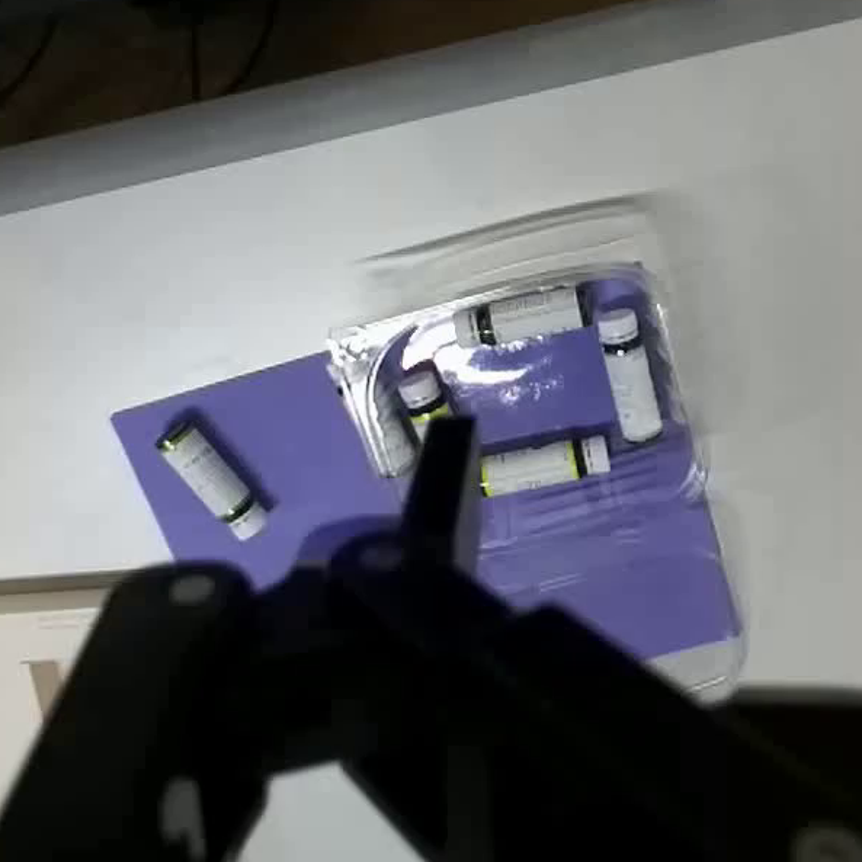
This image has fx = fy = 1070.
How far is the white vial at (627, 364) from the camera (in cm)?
65.3
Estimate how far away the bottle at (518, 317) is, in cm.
62.0
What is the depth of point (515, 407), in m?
0.64
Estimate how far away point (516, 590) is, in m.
0.68
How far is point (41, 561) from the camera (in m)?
0.67
